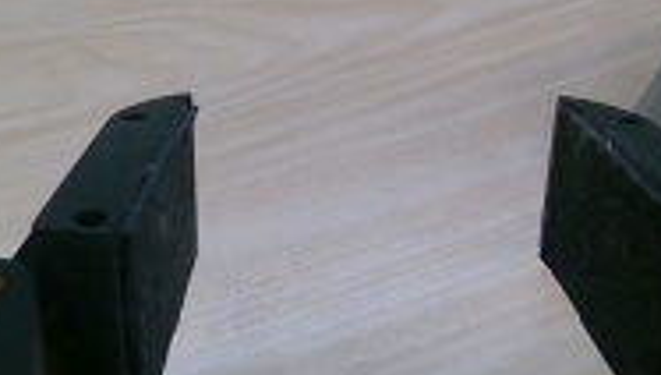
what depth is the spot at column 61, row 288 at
7.8 centimeters.
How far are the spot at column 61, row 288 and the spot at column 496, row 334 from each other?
13.2 centimeters.
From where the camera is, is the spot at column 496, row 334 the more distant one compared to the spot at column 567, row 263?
Yes.
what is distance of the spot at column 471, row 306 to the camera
19.2 centimeters.
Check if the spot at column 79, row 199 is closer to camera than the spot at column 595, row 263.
Yes.
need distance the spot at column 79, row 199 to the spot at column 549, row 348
13.7 centimeters.
